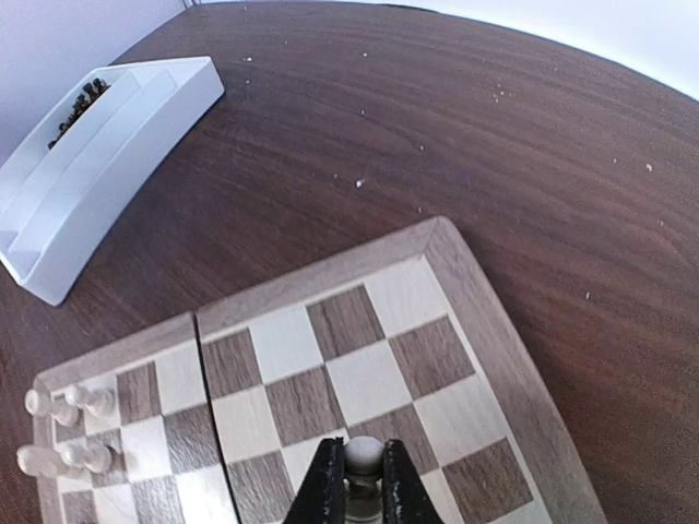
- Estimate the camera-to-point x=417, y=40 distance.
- about 342 millimetres
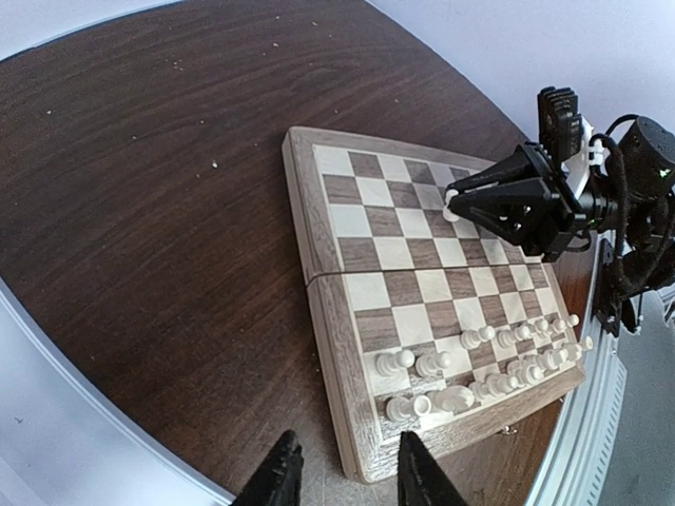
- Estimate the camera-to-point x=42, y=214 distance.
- about 196 millimetres
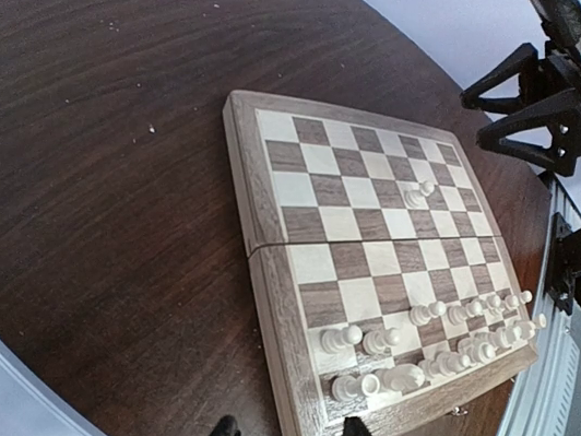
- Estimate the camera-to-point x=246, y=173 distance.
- about 262 millimetres
